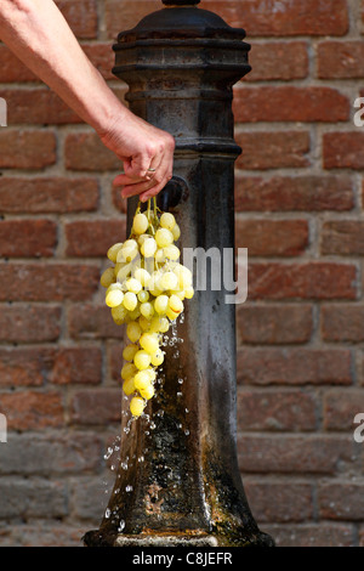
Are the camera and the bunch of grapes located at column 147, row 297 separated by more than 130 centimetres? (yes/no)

Yes

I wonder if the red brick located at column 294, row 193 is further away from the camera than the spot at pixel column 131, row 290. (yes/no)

Yes

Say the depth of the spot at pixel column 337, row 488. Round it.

270 centimetres

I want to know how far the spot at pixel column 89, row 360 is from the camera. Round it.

271 centimetres

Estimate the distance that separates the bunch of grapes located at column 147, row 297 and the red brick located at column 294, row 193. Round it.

81 centimetres

